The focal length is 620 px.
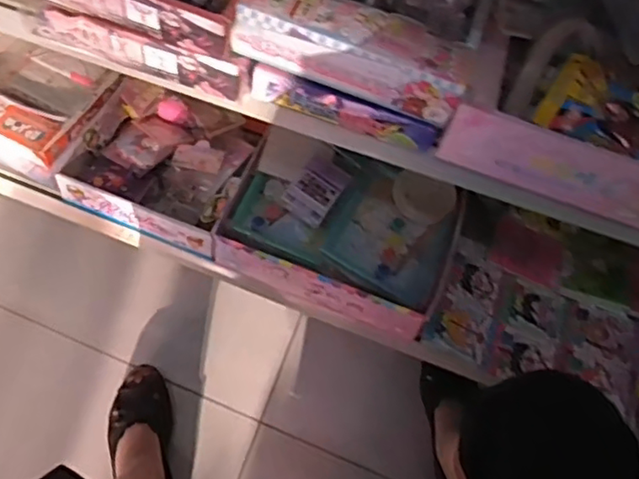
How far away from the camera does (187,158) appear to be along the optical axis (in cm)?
90.0

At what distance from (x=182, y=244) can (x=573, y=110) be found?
514 millimetres

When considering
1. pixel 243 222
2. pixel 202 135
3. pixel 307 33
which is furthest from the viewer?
pixel 202 135

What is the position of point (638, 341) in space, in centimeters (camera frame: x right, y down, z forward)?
(39.9, 12.0, 86.0)

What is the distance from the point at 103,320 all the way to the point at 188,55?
0.573m

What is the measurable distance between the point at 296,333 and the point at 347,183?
265mm

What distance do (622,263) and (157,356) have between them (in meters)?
0.746

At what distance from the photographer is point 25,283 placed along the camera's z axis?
3.297 ft

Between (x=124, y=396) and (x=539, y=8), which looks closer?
(x=539, y=8)

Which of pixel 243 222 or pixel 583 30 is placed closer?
pixel 583 30

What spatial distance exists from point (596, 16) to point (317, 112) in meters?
0.304

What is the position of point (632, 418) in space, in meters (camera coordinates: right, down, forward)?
(0.360, 0.200, 0.804)

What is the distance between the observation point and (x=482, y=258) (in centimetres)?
88.5

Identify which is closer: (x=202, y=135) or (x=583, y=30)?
(x=583, y=30)

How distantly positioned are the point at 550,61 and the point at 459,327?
0.358 meters

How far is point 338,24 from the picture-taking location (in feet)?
1.731

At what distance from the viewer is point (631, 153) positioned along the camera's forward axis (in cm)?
56.1

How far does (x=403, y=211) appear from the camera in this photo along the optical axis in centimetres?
86.6

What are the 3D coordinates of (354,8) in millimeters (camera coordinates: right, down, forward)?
(32, -213, 547)

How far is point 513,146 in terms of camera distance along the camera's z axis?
55.6cm

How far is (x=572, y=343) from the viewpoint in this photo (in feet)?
2.799

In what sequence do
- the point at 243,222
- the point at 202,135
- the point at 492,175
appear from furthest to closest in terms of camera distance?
1. the point at 202,135
2. the point at 243,222
3. the point at 492,175

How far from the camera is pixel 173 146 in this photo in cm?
90.8
